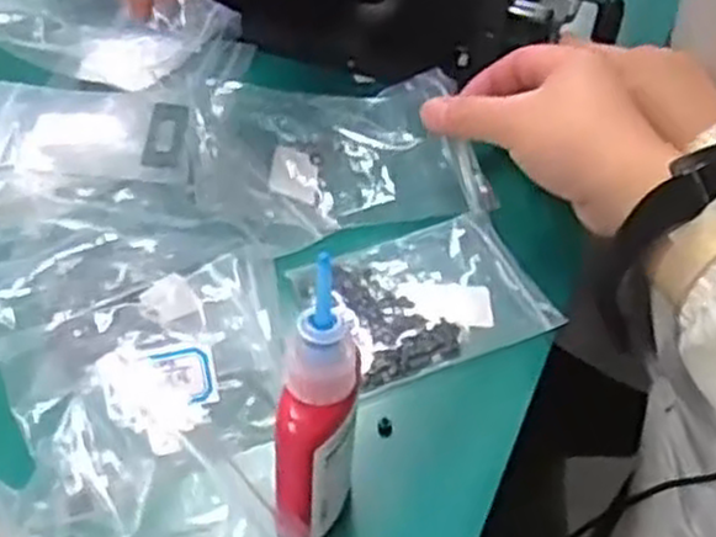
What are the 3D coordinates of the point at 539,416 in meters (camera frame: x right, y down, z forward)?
(0.200, 0.164, 1.058)

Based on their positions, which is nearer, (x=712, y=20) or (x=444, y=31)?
(x=712, y=20)

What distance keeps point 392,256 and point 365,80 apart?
0.180 metres

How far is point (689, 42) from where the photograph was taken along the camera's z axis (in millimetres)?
617

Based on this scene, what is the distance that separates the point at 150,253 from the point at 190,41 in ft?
0.632

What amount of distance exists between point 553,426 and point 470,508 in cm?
64.1

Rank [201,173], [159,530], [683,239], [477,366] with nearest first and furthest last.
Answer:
[159,530] < [683,239] < [477,366] < [201,173]

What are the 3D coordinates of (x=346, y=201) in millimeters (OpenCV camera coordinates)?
(-7, -40, 563)

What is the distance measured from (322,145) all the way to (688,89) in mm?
224

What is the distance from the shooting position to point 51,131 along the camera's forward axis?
55.8cm

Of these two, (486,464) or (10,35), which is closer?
(486,464)

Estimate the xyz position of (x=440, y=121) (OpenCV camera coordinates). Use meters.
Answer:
(0.048, -0.085, 0.555)

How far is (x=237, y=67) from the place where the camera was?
0.667m

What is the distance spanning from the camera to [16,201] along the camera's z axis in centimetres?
52.2

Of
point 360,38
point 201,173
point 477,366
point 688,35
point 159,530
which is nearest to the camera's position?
point 159,530

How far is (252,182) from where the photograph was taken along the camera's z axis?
1.851 feet

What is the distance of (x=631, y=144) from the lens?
0.499 metres

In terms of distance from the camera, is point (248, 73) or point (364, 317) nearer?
point (364, 317)

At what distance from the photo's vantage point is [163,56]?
631mm

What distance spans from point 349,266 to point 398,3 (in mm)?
247

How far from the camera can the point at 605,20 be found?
0.646m

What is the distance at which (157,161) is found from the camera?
0.564m
